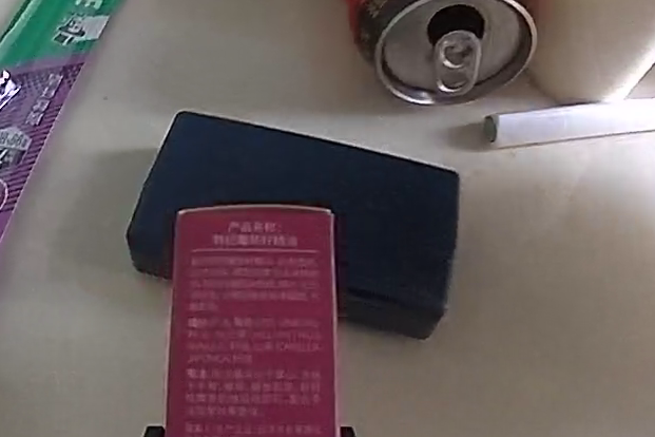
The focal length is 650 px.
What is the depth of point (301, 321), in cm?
10.6
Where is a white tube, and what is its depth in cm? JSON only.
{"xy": [594, 129], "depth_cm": 21.1}
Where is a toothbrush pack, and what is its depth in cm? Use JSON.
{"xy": [16, 129], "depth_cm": 20.3}
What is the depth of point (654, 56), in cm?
17.8
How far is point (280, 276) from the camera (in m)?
0.108
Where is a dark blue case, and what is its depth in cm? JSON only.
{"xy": [309, 173], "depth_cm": 18.1}
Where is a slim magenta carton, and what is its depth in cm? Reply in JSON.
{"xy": [254, 359], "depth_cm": 10.4}
